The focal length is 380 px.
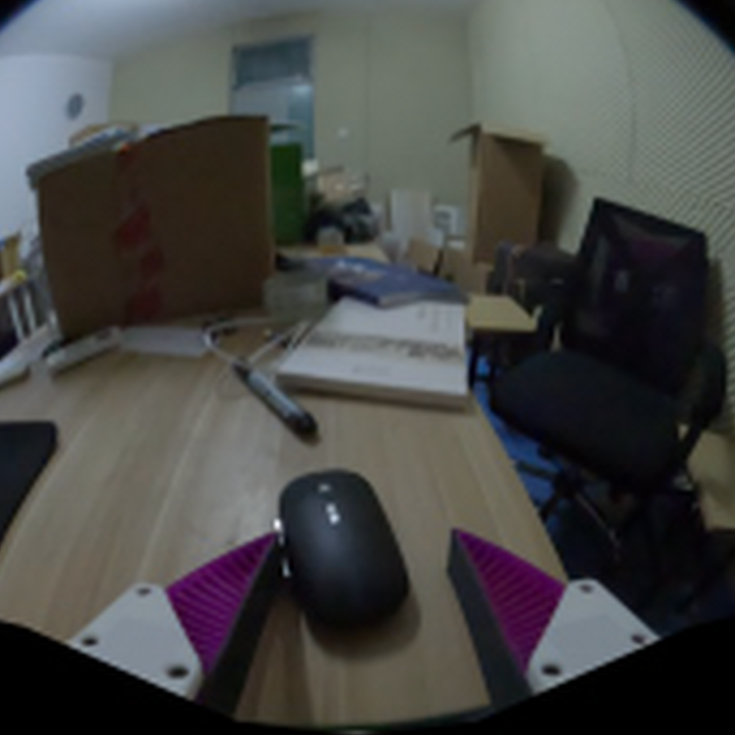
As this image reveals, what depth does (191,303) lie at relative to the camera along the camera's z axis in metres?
0.533

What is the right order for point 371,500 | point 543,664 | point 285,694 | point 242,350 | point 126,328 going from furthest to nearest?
point 126,328 → point 242,350 → point 371,500 → point 285,694 → point 543,664

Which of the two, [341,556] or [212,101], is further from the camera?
[212,101]

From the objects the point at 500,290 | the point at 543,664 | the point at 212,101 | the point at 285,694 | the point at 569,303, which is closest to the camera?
the point at 543,664

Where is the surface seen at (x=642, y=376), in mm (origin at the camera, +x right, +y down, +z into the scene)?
(816, 8, 891)

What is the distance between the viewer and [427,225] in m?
3.203

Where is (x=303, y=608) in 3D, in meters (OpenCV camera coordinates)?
(-0.032, 0.119, 0.157)

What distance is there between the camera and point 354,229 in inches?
42.88

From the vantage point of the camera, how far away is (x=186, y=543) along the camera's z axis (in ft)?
0.613

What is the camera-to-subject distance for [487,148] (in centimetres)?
164.5

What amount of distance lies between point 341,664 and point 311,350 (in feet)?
0.955

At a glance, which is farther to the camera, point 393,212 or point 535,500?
point 393,212

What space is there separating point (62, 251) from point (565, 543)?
1439 millimetres

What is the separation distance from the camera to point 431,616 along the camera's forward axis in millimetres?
154

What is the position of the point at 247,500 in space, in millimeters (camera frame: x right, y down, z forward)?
(-77, 85, 223)

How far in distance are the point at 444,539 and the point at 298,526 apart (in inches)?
3.45

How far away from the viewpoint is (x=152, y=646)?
6.1 centimetres

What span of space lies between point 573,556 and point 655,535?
0.320 metres

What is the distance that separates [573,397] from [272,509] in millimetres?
794

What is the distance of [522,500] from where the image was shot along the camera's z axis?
0.733 ft

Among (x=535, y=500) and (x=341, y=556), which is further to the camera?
(x=535, y=500)

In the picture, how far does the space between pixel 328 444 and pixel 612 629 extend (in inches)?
9.20

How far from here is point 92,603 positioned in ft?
0.441
